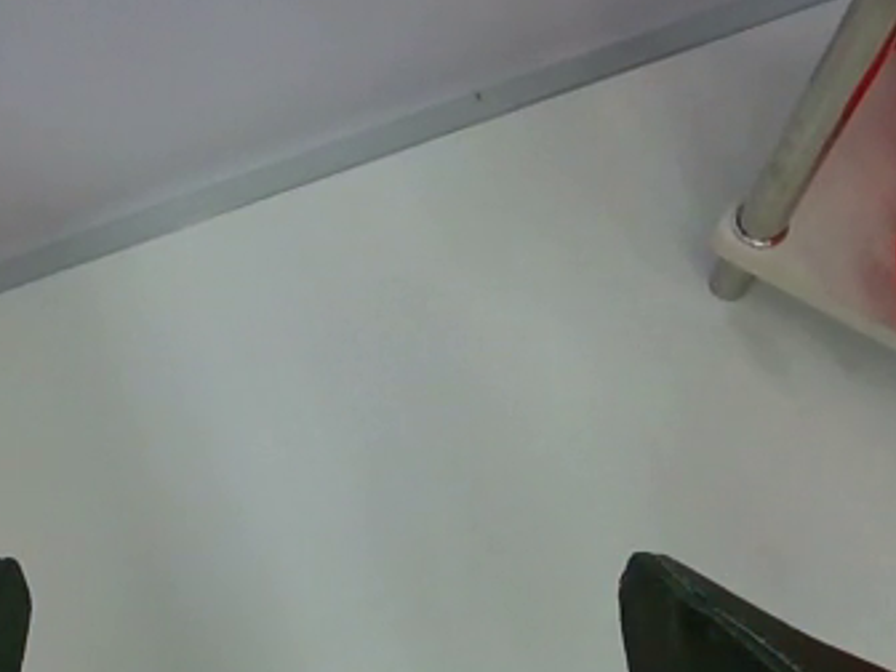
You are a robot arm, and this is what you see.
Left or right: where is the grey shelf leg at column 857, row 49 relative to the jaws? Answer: right
